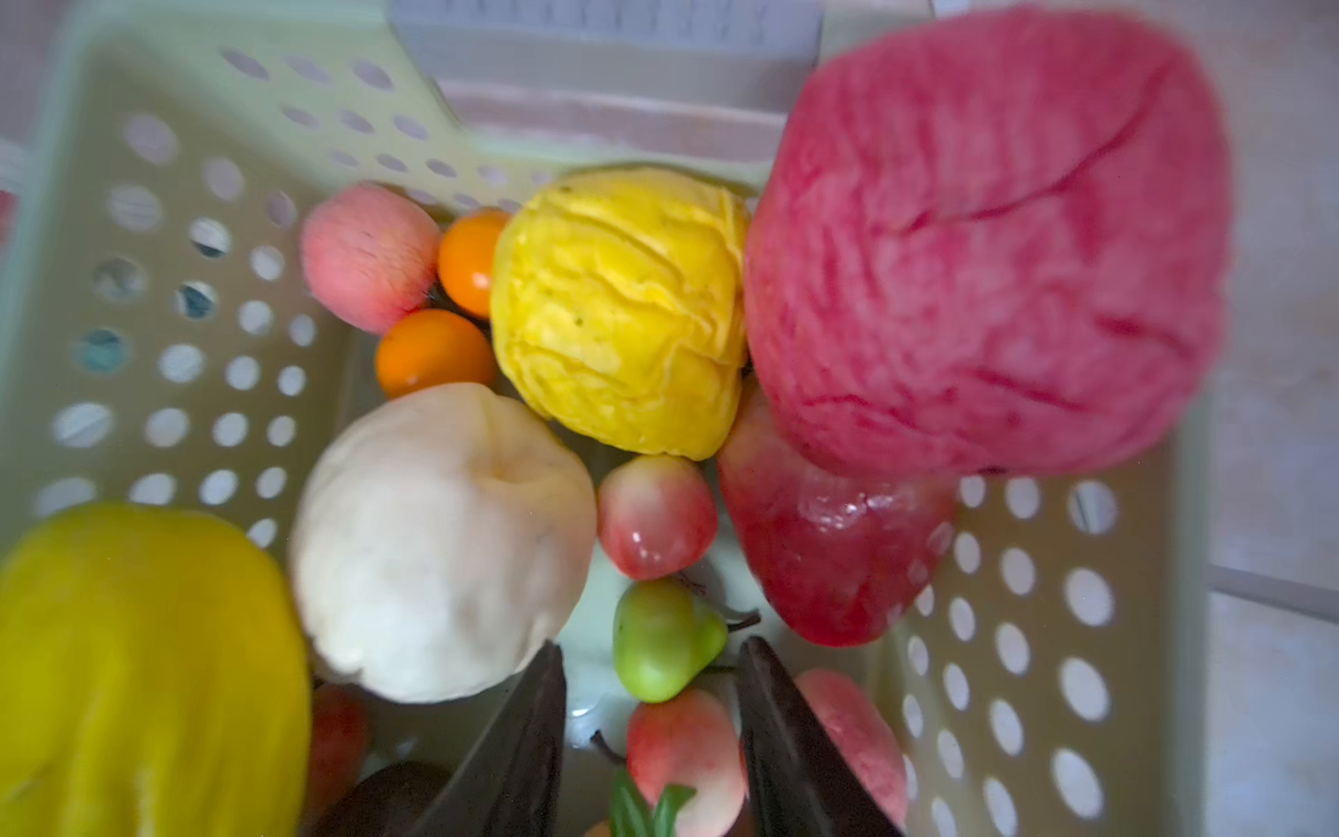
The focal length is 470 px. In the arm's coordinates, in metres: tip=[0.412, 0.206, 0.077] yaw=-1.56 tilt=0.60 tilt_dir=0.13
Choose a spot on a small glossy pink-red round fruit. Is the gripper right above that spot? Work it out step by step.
Small glossy pink-red round fruit: at (657, 507)
Where the gripper would land: (656, 605)
Offset right in the image ≈ 0.000 m
Offset up in the image ≈ 0.026 m
Image right, in the arm's axes = (cos(yaw), sin(yaw)) = (cos(-1.56), sin(-1.56)) = (0.011, -1.000)
Image up, in the arm's axes = (-sin(yaw), cos(yaw)) = (1.000, 0.011)
Move = offset right × image right + offset up × image up = 0.000 × (0.011, -1.000) + 0.026 × (1.000, 0.011) = (0.026, 0.000) m
New position = tip + move = (0.412, 0.206) + (0.026, 0.000) = (0.438, 0.206) m
Length of the move = √(0.026² + 0.000²) = 0.026 m
Lined up (within 0.02 m)? 0.026 ≥ 0.02, so no
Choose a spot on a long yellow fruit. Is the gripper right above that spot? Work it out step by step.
Long yellow fruit: at (155, 687)
Where the gripper would land: (656, 605)
Offset right in the image ≈ -0.088 m
Offset up in the image ≈ -0.001 m
Image right, in the arm's axes = (cos(yaw), sin(yaw)) = (cos(-1.56), sin(-1.56)) = (0.011, -1.000)
Image up, in the arm's axes = (-sin(yaw), cos(yaw)) = (1.000, 0.011)
Move = offset right × image right + offset up × image up = -0.088 × (0.011, -1.000) + (-0.001) × (1.000, 0.011) = (-0.002, 0.088) m
New position = tip + move = (0.412, 0.206) + (-0.002, 0.088) = (0.410, 0.294) m
Length of the move = √((-0.002)² + 0.088²) = 0.088 m
Lined up (within 0.02 m)? 0.088 ≥ 0.02, so no
